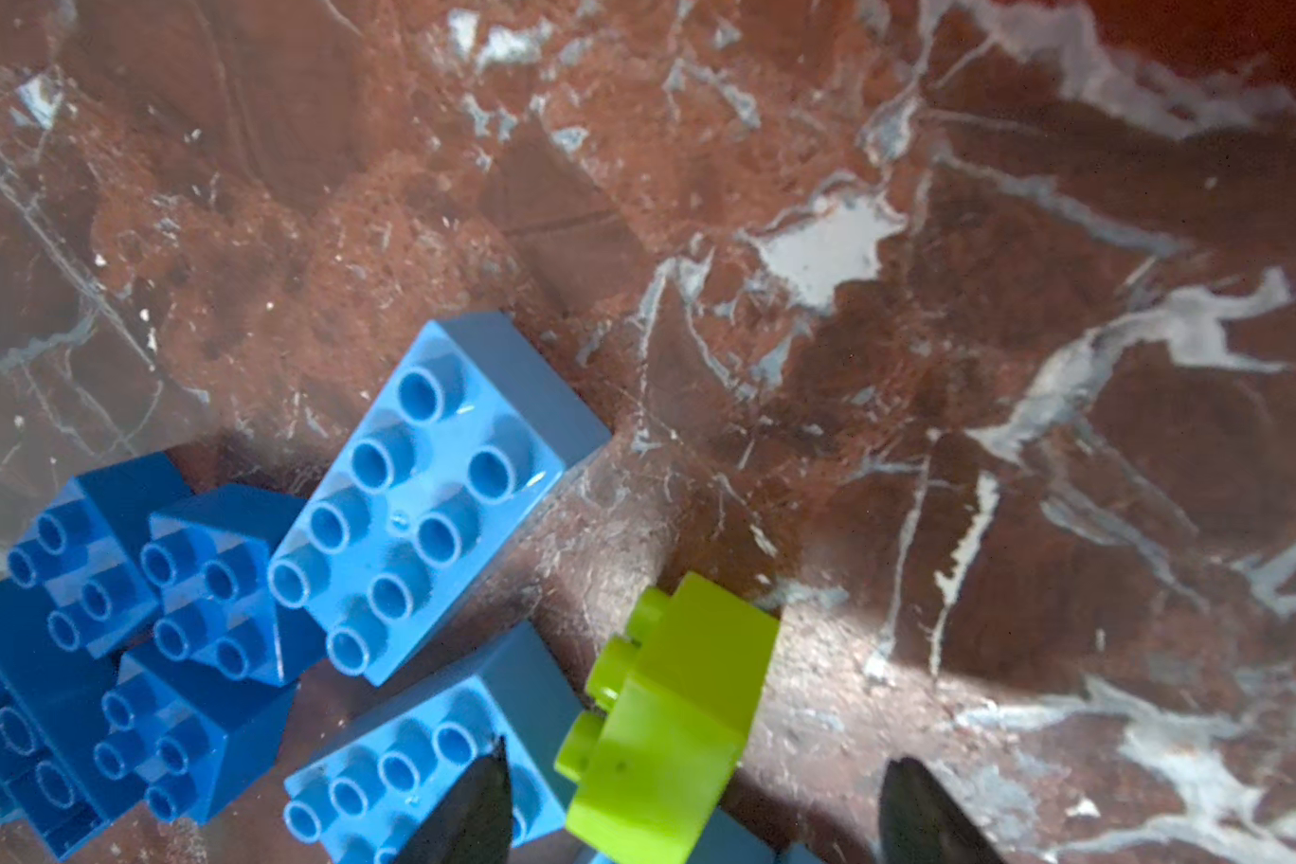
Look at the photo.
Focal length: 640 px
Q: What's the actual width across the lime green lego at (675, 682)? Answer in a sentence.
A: The breadth of the lime green lego at (675, 682) is about 2.6 centimetres.
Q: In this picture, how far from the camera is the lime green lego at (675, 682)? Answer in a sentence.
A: The distance from the camera to the lime green lego at (675, 682) is 9.3 centimetres.
